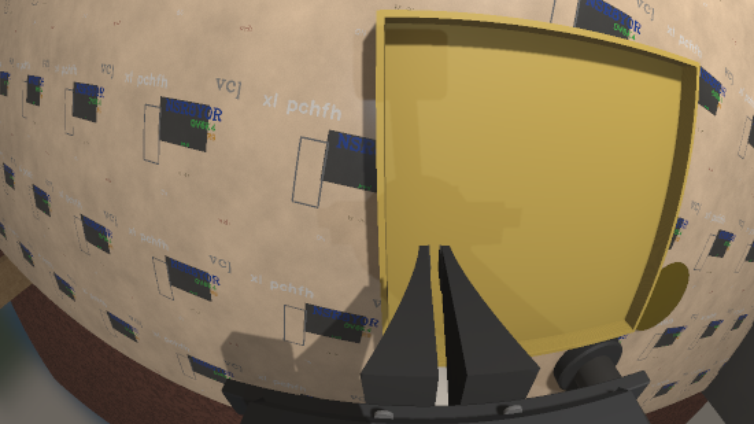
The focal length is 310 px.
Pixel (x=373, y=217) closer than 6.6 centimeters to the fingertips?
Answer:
No
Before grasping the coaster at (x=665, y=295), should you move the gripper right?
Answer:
Yes
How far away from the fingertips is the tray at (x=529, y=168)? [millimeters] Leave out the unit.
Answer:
113
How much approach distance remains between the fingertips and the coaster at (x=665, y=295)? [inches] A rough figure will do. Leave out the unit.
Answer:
3
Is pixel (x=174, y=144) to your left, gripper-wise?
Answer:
Yes
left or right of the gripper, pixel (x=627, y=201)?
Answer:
right
